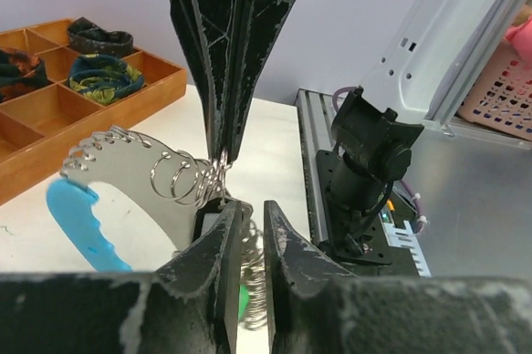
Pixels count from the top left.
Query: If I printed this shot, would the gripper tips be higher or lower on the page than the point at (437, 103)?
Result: lower
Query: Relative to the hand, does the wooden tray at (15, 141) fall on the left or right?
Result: left
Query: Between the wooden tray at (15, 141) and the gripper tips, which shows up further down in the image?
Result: the gripper tips
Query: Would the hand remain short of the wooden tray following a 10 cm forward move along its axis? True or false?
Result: true
